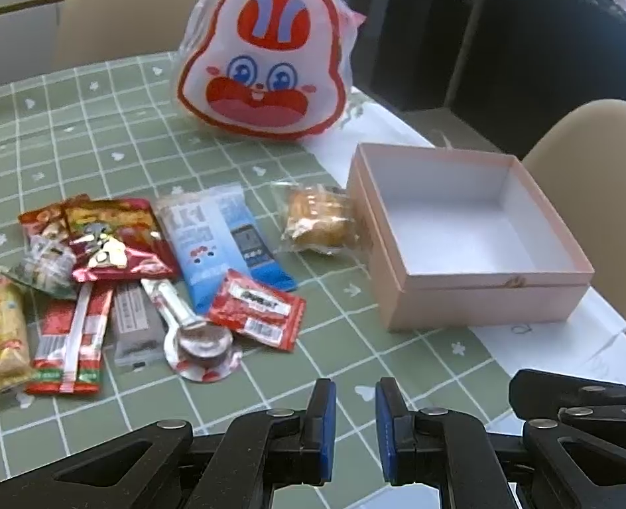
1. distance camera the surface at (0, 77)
About 116.8cm.
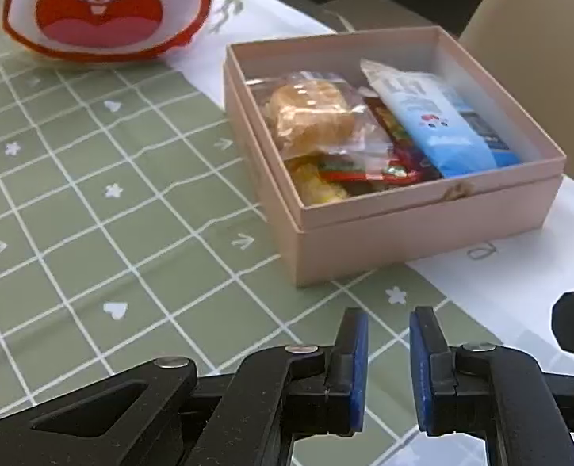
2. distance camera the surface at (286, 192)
About 34.9cm.
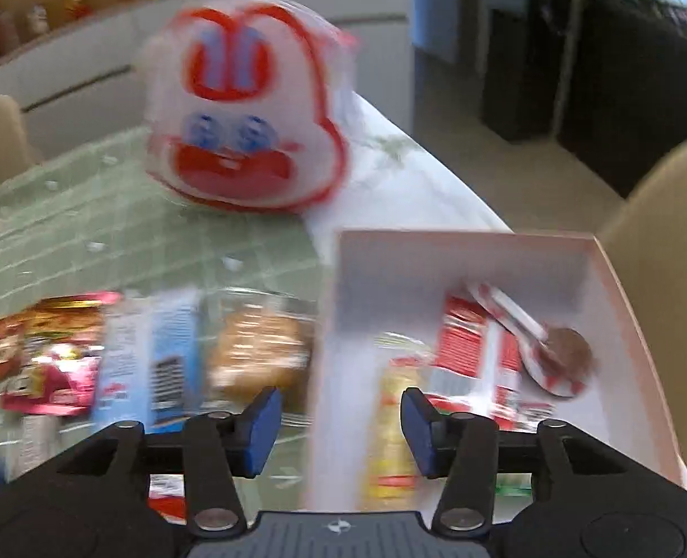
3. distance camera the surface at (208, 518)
About 5.4cm.
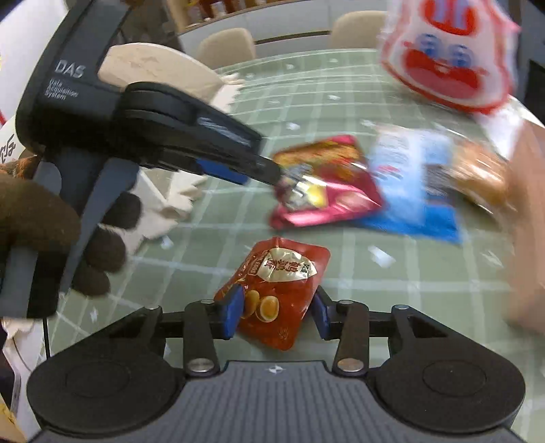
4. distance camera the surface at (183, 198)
About 26.8cm.
